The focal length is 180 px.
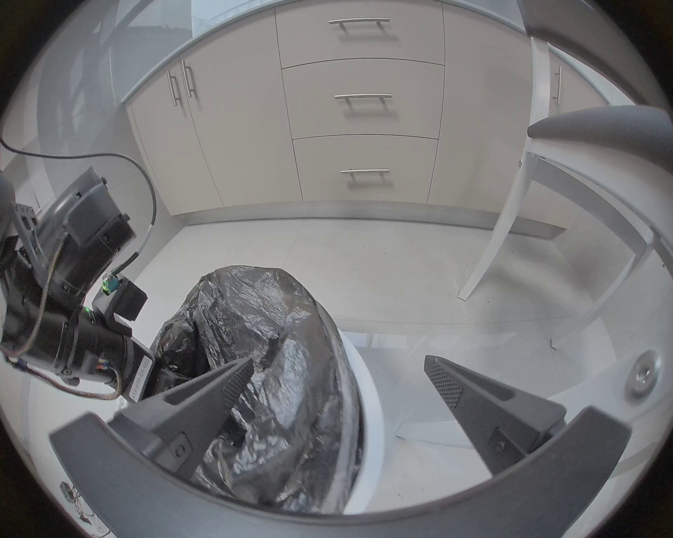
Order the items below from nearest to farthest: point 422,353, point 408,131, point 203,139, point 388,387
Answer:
1. point 388,387
2. point 422,353
3. point 408,131
4. point 203,139

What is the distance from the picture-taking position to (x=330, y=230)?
2.295 ft

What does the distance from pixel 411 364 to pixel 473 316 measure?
0.716ft

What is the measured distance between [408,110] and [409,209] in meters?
0.366

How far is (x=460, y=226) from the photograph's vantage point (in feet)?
2.234

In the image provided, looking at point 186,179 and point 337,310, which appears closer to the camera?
point 337,310

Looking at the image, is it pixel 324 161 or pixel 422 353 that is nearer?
pixel 422 353

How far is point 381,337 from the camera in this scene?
38.9 cm

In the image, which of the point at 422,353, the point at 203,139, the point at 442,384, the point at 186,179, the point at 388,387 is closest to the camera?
the point at 442,384

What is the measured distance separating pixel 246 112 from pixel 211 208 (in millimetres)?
467

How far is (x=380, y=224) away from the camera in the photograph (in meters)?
0.710

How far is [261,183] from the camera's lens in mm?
615

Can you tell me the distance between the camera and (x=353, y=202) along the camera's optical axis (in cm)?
68.5

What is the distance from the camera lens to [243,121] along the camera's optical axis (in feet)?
1.466

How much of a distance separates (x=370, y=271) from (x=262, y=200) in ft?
1.663

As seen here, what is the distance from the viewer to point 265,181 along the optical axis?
60.8 cm

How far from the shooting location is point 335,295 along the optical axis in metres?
0.482

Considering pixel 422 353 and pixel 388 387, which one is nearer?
pixel 388 387

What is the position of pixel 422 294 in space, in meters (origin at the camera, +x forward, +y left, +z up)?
(0.463, -0.238, -0.067)

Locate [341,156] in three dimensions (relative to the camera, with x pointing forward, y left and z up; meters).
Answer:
(0.518, -0.019, 0.358)

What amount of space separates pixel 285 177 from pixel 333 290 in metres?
0.433

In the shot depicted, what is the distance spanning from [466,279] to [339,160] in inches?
21.40

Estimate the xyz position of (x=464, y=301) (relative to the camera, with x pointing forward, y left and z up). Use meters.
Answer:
(0.428, -0.352, -0.086)
